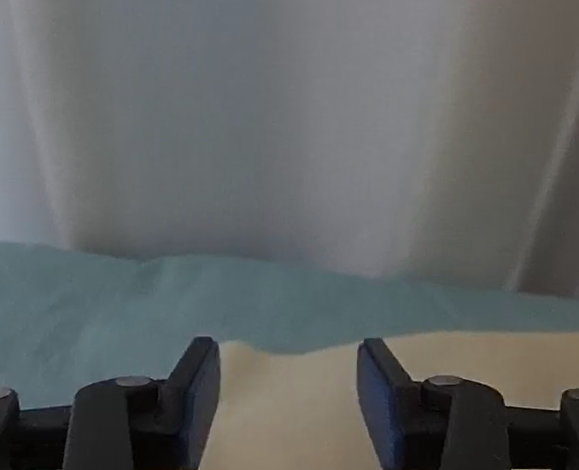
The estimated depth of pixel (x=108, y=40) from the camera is 254 mm.
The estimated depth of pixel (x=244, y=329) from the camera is 268 mm.
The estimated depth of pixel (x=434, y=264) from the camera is 313 mm.
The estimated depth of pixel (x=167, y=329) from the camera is 267 mm.
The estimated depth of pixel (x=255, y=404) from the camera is 216 mm.
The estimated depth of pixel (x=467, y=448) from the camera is 82 mm.
